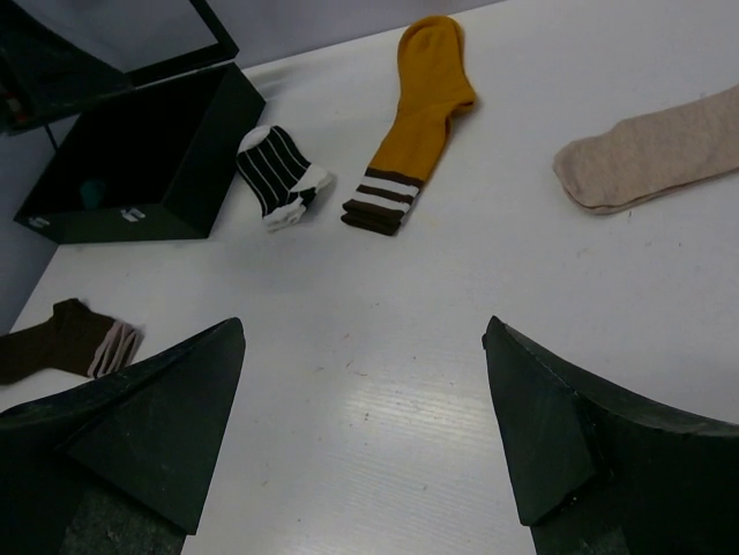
If I add a logo on one half, which half keeps it off the brown sock at (658, 153), left or right?
left
If the image were flipped so that up becomes down, which side of the short black-and-white striped sock at (283, 179) would the brown sock at (658, 153) be on, left or right?
right
If the short black-and-white striped sock at (283, 179) switched sides relative to the gripper, would it end up on the camera's left?
no
